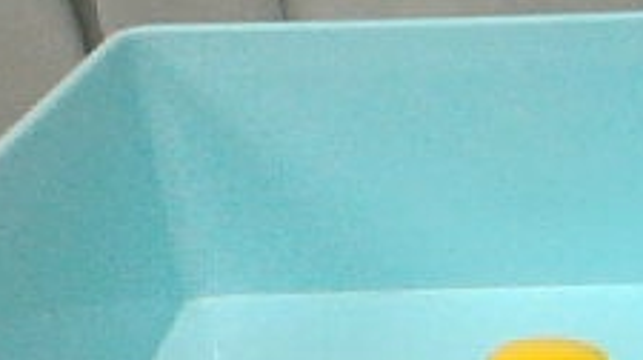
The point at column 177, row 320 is 0.0 inches above the work surface.
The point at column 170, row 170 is 2.1 inches above the work surface.
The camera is 8.3 inches above the work surface.
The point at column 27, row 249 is 3.0 inches above the work surface.
